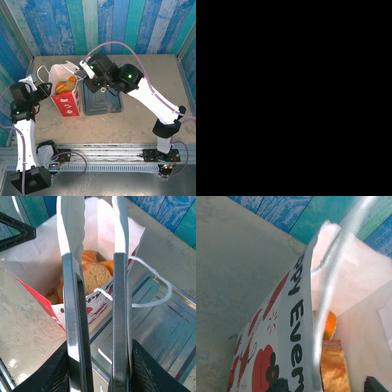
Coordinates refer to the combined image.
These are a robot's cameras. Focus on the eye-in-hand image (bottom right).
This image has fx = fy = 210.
Distance from the claw tips to the paper bag @ (280, 327) is estimated at 6.9 cm.
